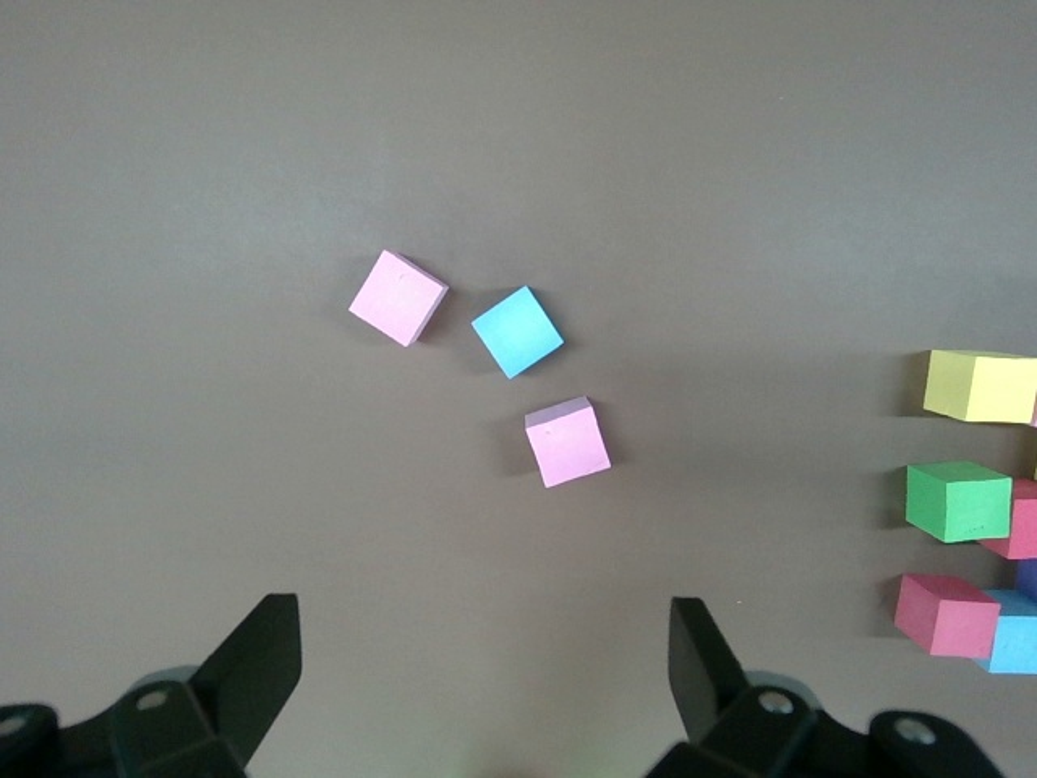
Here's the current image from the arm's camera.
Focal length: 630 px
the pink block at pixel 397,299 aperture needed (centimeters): 6
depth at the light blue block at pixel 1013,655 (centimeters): 61
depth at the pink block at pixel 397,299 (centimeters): 55
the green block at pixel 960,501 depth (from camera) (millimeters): 581
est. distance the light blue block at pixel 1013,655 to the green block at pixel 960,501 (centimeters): 18
